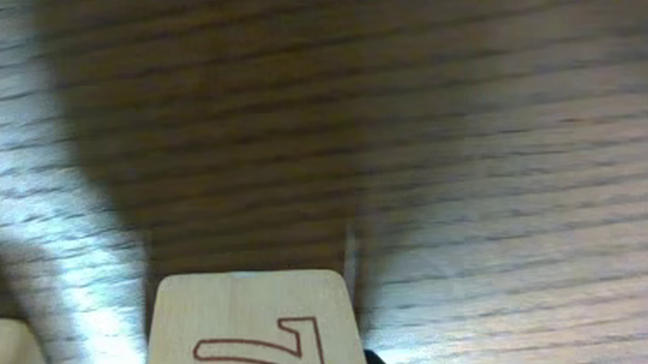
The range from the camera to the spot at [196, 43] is 7.0 cm.
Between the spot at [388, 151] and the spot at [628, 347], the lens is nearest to the spot at [388, 151].
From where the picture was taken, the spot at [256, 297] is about 8.5 cm away.
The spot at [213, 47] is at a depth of 7.0 cm.
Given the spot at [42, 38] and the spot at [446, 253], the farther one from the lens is the spot at [446, 253].
